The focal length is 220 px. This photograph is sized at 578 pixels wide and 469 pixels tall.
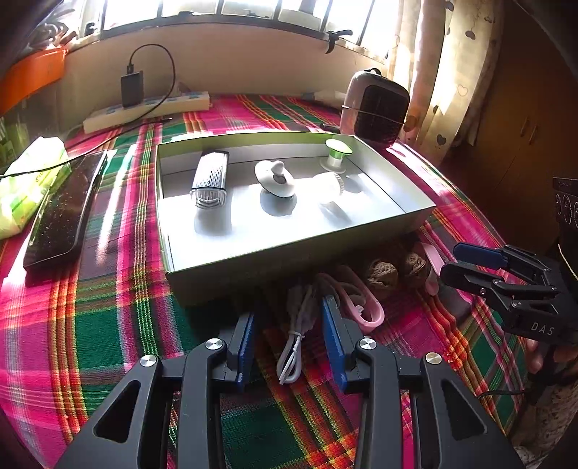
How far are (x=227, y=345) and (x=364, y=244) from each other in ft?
0.410

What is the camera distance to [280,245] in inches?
4.42

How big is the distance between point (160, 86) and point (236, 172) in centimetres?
39.4

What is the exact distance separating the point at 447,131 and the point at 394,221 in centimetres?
91.8

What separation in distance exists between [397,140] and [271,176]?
1.503 ft

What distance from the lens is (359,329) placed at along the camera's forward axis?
0.089m

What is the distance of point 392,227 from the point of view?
16.8 centimetres

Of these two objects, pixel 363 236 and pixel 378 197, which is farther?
pixel 378 197

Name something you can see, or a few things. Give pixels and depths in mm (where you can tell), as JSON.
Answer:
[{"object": "shallow grey-green cardboard box", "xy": [231, 267], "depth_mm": 107}, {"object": "coiled white cable", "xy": [294, 339]}]

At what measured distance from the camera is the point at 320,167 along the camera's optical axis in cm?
25.0

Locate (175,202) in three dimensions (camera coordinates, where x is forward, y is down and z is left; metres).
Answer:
(0.166, -0.036, 0.094)

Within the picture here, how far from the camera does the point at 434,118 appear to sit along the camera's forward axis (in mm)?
664

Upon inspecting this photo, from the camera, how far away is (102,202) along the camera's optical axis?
0.152 metres

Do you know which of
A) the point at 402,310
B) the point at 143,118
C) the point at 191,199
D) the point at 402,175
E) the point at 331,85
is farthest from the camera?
the point at 331,85

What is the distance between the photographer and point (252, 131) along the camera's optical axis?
29.1 centimetres

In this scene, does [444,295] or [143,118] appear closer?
[444,295]

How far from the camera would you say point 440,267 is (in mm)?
151

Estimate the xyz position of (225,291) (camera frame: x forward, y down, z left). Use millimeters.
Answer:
(123, 27, 36)
